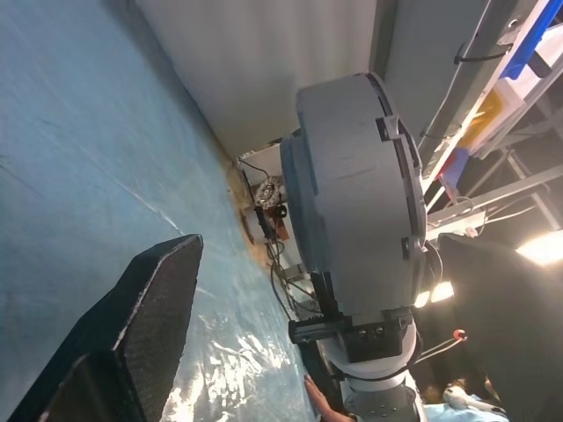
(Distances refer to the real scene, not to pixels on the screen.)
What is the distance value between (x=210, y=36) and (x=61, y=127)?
45.6 centimetres

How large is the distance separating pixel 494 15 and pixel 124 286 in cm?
44.1

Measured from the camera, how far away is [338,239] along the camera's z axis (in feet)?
0.359

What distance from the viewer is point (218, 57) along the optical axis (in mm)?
622

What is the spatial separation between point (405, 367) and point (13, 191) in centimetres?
24.7

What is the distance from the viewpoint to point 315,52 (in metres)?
0.679

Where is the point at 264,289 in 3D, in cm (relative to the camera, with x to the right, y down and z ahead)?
(-4.0, 15.2, 70.9)

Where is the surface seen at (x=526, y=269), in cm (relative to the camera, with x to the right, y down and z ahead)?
(5.1, 1.1, 7.3)

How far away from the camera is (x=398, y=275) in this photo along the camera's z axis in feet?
0.385

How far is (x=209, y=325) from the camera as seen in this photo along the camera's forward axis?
1.043ft

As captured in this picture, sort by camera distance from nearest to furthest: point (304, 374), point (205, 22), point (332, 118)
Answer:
1. point (332, 118)
2. point (205, 22)
3. point (304, 374)

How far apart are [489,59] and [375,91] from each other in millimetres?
387

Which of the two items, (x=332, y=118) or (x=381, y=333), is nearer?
(x=332, y=118)

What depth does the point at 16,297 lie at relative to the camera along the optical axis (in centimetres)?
12.7

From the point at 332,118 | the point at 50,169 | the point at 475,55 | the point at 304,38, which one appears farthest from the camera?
the point at 304,38

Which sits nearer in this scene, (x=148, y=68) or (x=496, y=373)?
(x=496, y=373)

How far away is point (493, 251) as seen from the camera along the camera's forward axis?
8.2 centimetres

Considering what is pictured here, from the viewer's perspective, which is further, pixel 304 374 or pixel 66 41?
pixel 304 374

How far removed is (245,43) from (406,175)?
0.603 metres

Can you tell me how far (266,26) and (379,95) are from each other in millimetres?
574

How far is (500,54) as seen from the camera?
398mm

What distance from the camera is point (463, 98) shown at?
1.533 ft

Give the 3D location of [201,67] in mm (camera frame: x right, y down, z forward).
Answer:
(-149, -271, 626)
